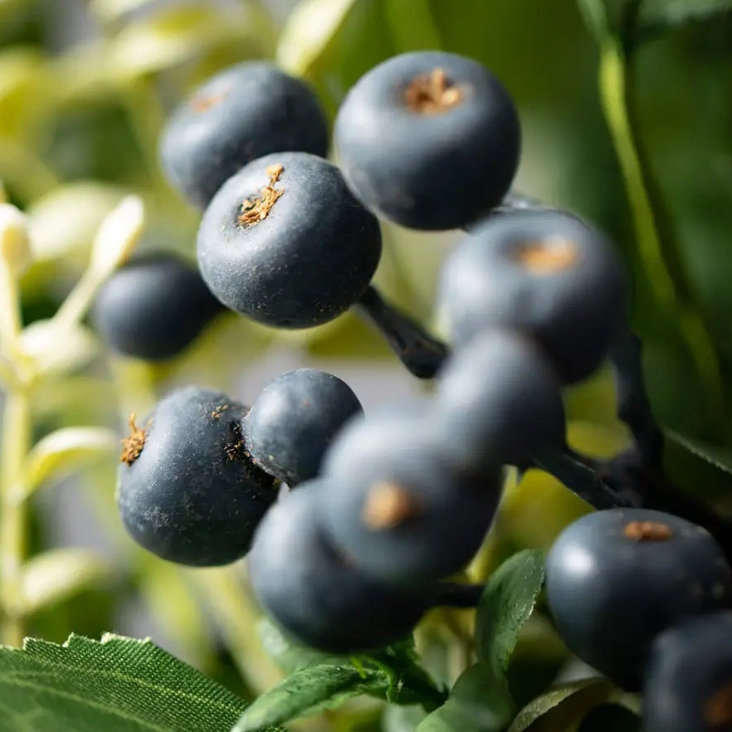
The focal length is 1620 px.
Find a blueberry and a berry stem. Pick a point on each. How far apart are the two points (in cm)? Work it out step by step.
Blueberry: pixel (539, 288), depth ≈ 10.0 cm
Berry stem: pixel (403, 335), depth ≈ 12.0 cm
Gap in the image plane ≈ 0.8 cm
Depth gap = 12.0 - 10.0 = 2.0 cm
Straight-line distance = sqrt(gap in the image plane^2 + depth gap^2) = sqrt(0.8^2 + 2.0^2) = 2.2 cm
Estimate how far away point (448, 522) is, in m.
0.097
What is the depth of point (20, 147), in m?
0.189
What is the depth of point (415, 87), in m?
0.112
